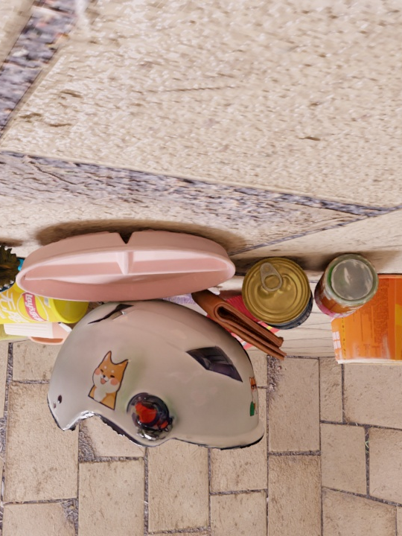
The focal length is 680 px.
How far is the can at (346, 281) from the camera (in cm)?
79.3
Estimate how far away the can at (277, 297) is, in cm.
81.0
